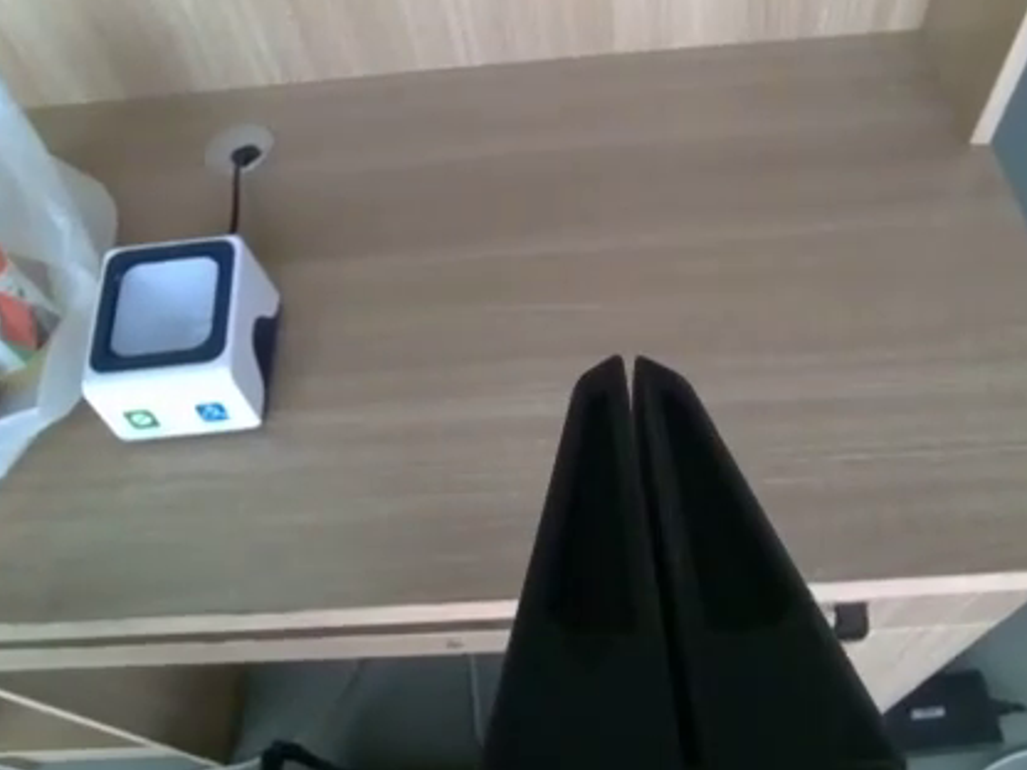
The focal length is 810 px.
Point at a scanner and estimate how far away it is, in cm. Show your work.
Position in the image: (174, 339)
Endpoints: (181, 243), (181, 435)
Size in the image = 435 - 243 = 192 px
Actual size: about 12.2 cm
Depth = focal length * actual size / size in the image = 810 * 12.2 / 192 = 51.5 cm
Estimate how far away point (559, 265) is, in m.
0.567
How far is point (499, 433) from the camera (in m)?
0.500
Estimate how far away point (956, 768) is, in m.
1.033
